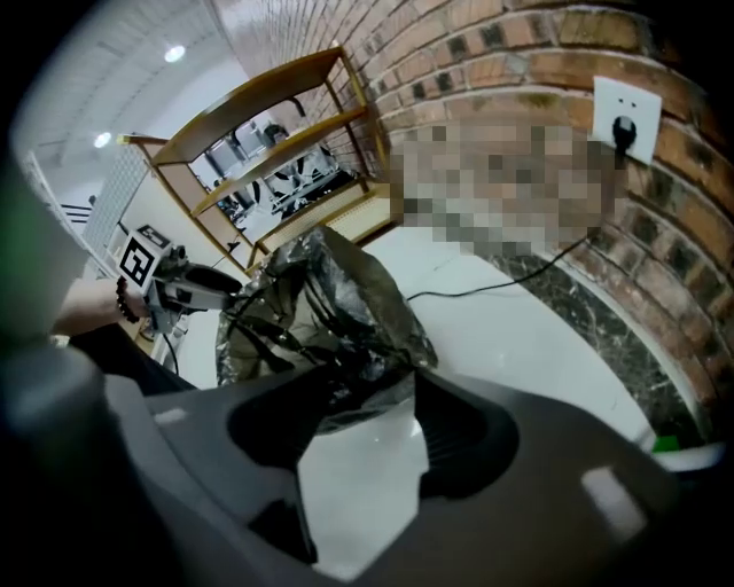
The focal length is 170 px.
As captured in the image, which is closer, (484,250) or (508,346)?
(508,346)

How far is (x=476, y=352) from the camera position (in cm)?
32.2

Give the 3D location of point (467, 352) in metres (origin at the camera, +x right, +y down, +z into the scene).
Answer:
(0.213, 0.143, 0.331)

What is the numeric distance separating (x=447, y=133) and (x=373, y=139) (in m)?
0.405

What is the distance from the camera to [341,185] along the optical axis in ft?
3.049

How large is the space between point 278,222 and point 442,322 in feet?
4.427

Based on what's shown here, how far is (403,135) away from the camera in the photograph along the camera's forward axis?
0.438m

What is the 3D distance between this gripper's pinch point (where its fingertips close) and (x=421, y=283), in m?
0.417

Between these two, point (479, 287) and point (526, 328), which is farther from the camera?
point (479, 287)

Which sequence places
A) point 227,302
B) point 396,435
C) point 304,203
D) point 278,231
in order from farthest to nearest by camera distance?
point 304,203
point 278,231
point 396,435
point 227,302

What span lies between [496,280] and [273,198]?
56.98 inches

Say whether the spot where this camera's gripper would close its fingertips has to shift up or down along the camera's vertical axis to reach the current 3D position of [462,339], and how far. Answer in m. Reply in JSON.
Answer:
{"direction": "down", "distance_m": 0.067}

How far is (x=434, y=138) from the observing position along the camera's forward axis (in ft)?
1.155

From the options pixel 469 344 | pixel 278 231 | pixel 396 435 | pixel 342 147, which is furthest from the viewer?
pixel 342 147

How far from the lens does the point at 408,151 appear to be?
1.544 feet

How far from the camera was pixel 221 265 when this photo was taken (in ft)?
5.137

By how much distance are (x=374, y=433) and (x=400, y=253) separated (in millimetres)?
531

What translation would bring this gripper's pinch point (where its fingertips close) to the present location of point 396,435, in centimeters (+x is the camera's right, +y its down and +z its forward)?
(6.2, 24.6, 17.5)

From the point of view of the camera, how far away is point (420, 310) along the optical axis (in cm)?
43.6

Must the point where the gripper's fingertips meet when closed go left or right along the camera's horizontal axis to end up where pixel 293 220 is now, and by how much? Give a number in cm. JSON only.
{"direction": "left", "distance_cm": 36.5}

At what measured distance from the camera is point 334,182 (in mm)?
932

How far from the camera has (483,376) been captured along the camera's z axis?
0.289 metres

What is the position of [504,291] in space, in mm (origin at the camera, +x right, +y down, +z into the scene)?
(343, 13, 373)

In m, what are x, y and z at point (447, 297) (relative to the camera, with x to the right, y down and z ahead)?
(0.207, 0.029, 0.428)

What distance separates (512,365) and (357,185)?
0.922 metres

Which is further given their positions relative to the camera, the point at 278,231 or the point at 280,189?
the point at 280,189

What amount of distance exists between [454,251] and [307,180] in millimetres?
1239
